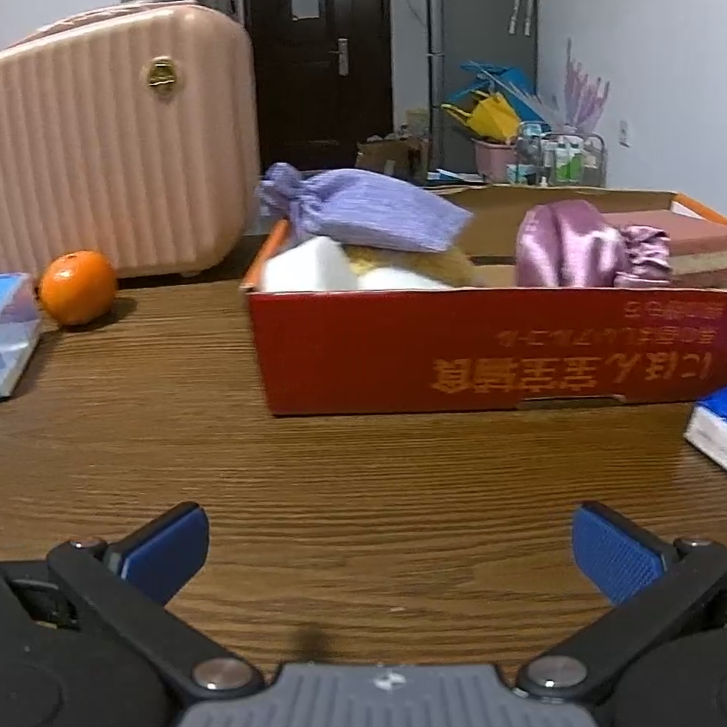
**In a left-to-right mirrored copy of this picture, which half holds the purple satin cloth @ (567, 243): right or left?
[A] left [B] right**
[A] left

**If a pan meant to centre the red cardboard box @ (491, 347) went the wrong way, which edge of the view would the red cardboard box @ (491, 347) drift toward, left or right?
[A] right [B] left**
[A] right

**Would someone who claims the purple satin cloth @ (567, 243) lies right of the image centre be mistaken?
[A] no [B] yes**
[A] no

